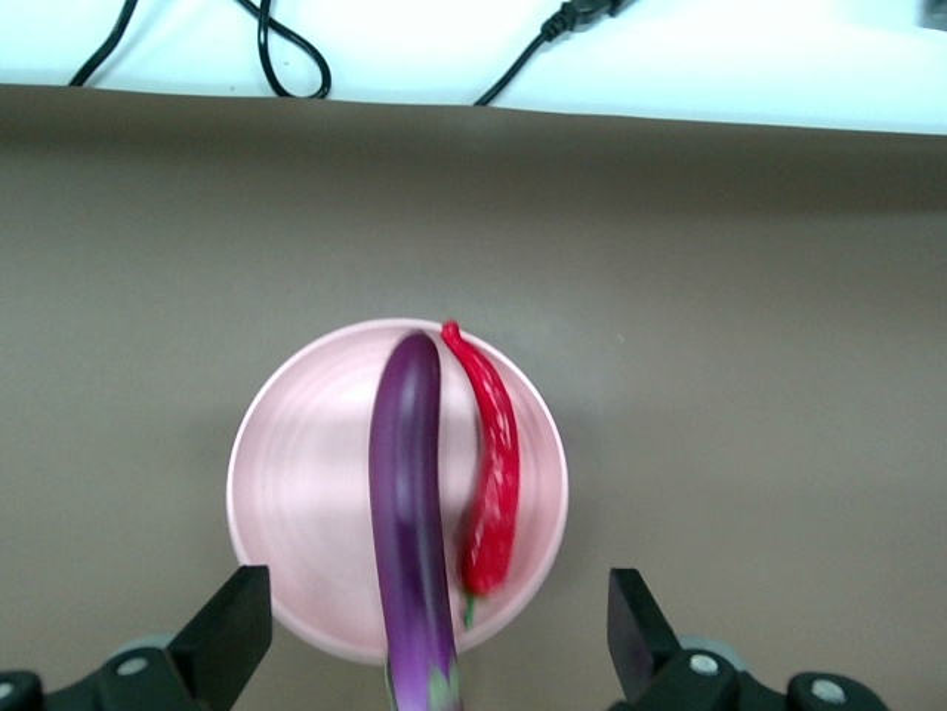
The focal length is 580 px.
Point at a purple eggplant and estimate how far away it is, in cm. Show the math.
Position in the image: (406, 415)
Opposite edges: (371, 525), (439, 521)
Apparent size = √((439 - 371)² + (525 - 521)²) = 68 px
Actual size ≈ 3.8 cm
Distance from the camera = focal length · actual size / apparent size = 580 · 3.8 / 68 = 32.4 cm
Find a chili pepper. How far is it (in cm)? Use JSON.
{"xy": [489, 536], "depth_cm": 33.1}
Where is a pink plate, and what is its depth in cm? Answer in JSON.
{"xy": [298, 477], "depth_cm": 35.1}
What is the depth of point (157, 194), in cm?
35.7
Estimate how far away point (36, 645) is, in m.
0.341
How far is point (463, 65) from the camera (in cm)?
37.5
